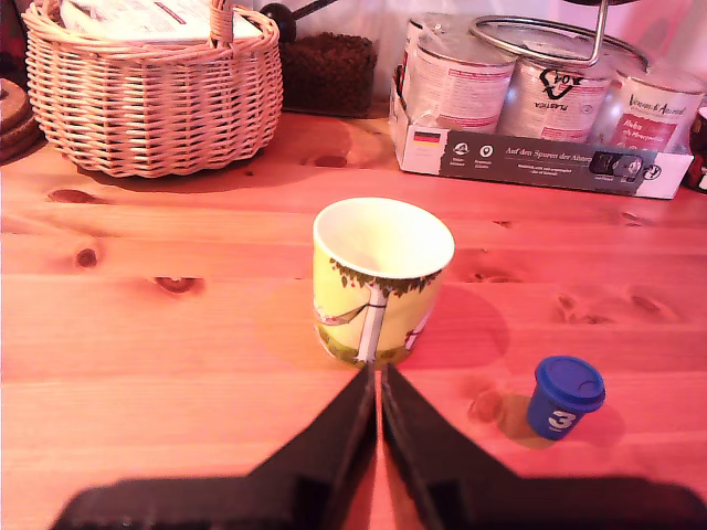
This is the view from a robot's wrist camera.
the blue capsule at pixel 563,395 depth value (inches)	10
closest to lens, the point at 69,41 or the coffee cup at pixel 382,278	coffee cup at pixel 382,278
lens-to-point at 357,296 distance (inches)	11
